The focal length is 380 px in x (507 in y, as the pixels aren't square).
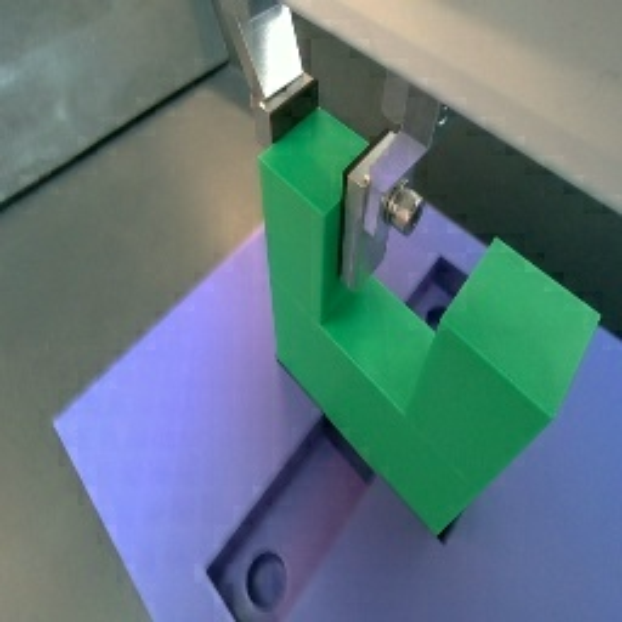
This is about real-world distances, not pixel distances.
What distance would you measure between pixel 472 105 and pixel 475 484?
0.336 feet

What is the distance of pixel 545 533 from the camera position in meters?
0.161

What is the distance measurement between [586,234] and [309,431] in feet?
0.724

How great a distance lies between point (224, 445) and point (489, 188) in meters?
0.243

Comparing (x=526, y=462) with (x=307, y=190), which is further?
(x=526, y=462)

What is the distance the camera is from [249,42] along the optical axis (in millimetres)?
124

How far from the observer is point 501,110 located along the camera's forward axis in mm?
63

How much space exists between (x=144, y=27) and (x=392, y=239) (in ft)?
1.123

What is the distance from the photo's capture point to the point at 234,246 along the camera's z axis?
319 millimetres

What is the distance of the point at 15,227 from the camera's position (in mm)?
338

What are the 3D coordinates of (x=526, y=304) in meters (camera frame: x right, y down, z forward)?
(0.063, -0.001, 0.107)

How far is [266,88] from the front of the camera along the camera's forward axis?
13.3cm

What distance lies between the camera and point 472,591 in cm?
15.2

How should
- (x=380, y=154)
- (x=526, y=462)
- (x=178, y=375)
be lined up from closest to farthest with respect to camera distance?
(x=380, y=154) < (x=526, y=462) < (x=178, y=375)

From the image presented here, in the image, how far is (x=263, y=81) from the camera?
131 mm

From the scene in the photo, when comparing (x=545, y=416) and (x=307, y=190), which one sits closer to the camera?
(x=545, y=416)

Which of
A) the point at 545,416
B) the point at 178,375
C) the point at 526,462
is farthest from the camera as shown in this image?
the point at 178,375

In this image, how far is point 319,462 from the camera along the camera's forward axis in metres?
0.199

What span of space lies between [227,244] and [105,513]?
0.188m

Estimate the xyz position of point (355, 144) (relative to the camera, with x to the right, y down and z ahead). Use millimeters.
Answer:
(19, -45, 138)

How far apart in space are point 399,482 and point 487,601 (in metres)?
0.047

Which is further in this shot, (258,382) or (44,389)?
(44,389)

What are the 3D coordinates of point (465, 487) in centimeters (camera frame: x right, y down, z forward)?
(5.8, 4.8, 13.7)
